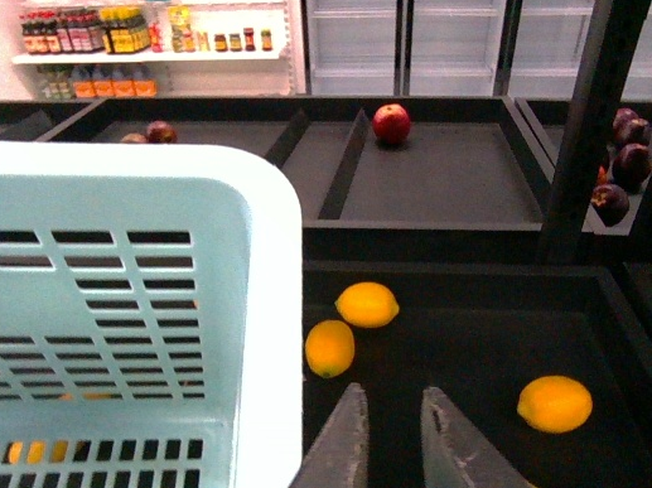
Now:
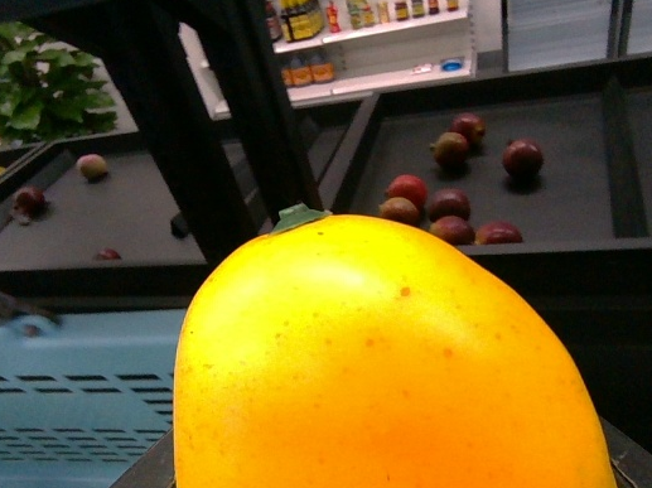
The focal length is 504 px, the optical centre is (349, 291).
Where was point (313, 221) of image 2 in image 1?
moved
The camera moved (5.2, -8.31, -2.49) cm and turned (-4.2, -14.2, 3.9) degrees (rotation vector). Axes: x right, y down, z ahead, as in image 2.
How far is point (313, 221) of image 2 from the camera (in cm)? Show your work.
Match in image 1: it moved, so can't triangulate
Depth by eye ≈ 7.8 cm
